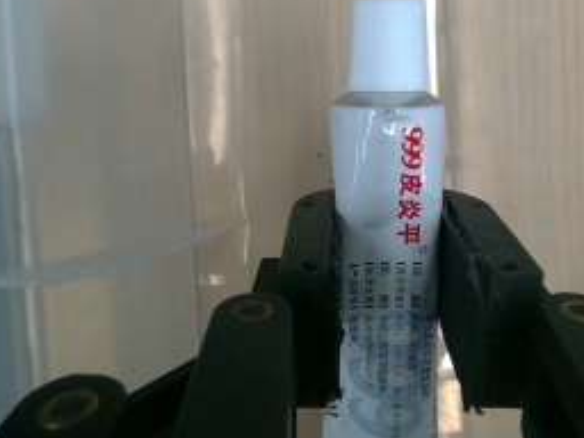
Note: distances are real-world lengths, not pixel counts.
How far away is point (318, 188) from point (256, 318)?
10.6 centimetres

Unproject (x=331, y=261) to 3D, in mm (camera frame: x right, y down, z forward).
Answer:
(7, 7, 82)

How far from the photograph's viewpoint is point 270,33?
0.171 m

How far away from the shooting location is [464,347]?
0.081 metres

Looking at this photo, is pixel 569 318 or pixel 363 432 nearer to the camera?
pixel 569 318

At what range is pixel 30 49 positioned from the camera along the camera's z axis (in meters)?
0.179

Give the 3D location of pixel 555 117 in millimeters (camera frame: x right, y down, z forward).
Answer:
(92, -36, 164)

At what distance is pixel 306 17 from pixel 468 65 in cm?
5.9

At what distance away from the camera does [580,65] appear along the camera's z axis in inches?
6.36

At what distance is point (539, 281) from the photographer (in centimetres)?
7.1

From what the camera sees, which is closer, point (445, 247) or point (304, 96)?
point (445, 247)

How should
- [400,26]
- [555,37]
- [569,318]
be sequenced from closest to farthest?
[569,318], [400,26], [555,37]

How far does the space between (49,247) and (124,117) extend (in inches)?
2.09

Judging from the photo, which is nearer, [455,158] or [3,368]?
[455,158]

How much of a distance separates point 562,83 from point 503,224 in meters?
0.107

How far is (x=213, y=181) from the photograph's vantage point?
0.177m

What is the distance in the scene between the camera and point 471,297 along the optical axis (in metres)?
0.078

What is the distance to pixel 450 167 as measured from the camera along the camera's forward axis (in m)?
0.169

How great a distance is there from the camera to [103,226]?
18.2 centimetres

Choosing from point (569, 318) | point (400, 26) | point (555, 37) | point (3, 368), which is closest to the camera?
point (569, 318)

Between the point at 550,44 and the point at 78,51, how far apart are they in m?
0.164

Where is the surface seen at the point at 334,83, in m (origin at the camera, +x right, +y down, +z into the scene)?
(0.015, -0.047, 0.170)

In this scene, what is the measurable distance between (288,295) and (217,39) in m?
0.123
